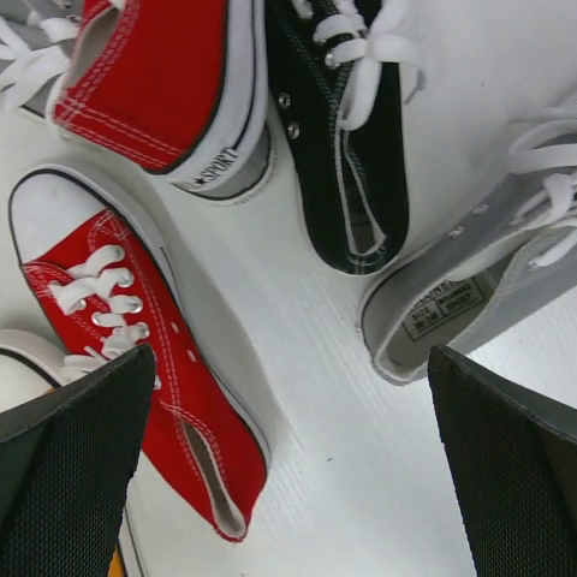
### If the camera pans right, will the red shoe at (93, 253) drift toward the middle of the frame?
no

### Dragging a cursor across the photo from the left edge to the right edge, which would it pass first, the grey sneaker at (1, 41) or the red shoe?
the grey sneaker

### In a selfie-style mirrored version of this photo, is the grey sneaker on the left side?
no

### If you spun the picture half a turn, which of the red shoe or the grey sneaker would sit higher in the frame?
the red shoe

